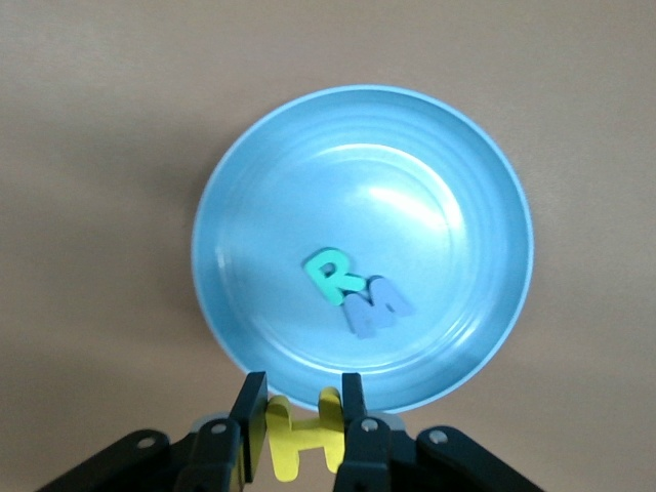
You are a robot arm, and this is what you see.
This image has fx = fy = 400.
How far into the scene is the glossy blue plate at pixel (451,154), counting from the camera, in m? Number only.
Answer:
0.231
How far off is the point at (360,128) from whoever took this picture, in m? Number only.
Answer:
0.228
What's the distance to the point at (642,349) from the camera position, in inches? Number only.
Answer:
10.5
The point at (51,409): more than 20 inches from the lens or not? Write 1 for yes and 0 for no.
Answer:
0
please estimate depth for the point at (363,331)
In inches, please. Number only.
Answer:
9.9
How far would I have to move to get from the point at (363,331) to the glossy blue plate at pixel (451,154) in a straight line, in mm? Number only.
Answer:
121
